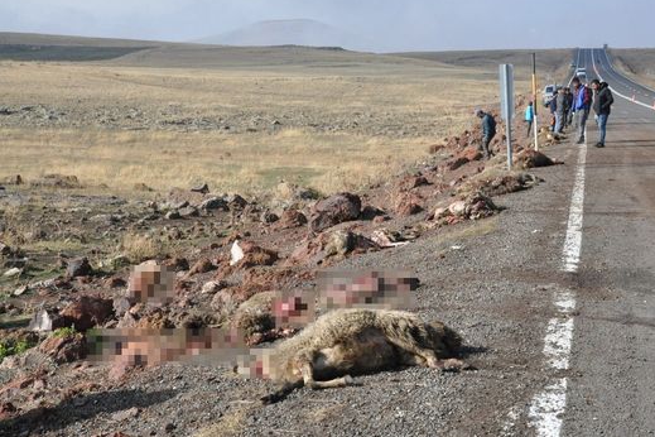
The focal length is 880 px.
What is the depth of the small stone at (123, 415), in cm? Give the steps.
Endpoints: (110, 419), (140, 410)
Actual size: about 22.6 cm
Size in the image = sqrt((140 - 110)^2 + (419 - 410)^2) = 31 px
Distance from the camera = focal length * actual size / size in the image = 880 * 22.6 / 31 = 641.5 cm
